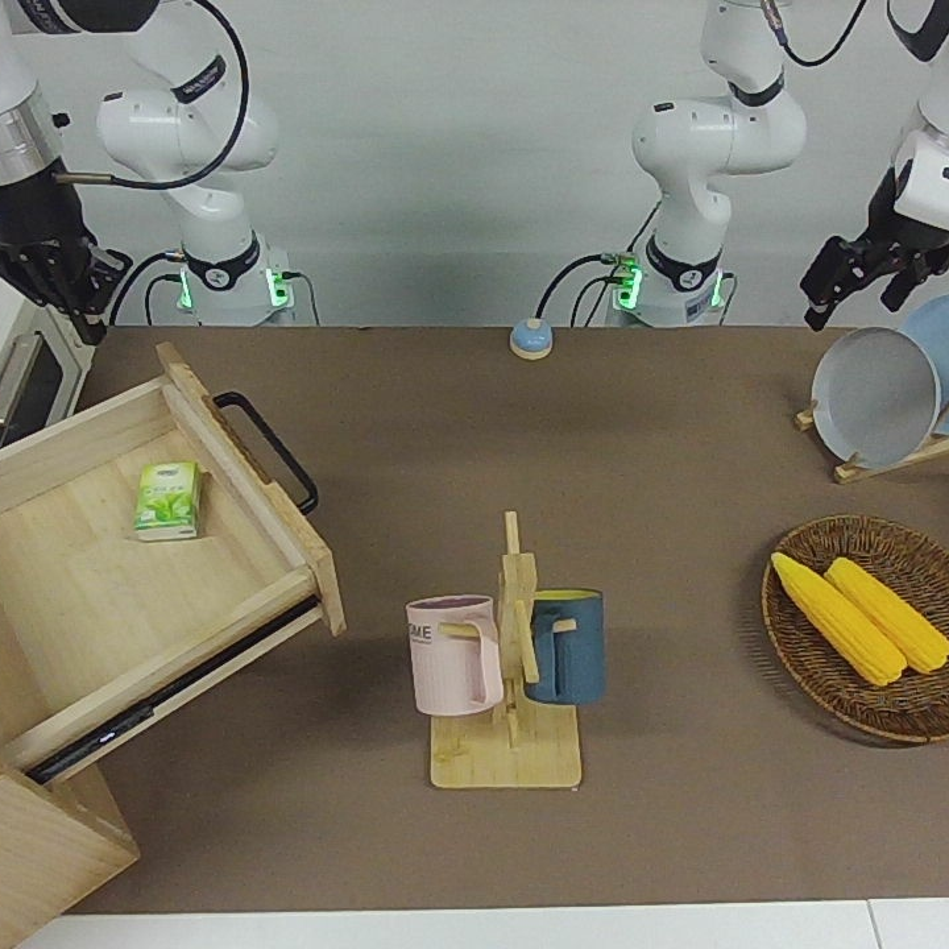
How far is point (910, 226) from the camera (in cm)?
67.1
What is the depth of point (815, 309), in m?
0.766
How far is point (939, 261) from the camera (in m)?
0.759
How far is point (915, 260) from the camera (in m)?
0.723
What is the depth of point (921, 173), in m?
0.609
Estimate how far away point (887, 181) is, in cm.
67.6
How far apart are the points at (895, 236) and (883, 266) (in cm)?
3.8
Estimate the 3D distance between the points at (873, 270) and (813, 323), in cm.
7.2
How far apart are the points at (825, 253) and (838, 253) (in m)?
0.013
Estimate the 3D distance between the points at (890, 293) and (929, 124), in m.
0.220
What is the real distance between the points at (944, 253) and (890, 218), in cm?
11.2
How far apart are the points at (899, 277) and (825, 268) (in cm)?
12.2
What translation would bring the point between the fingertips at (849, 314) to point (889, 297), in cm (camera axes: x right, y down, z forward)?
4.1, -1.8, 0.2
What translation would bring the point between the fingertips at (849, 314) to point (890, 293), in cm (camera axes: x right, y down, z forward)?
4.1, -2.1, 0.1
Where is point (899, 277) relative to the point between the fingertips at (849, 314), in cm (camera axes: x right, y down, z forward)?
4.1, -3.3, -1.6
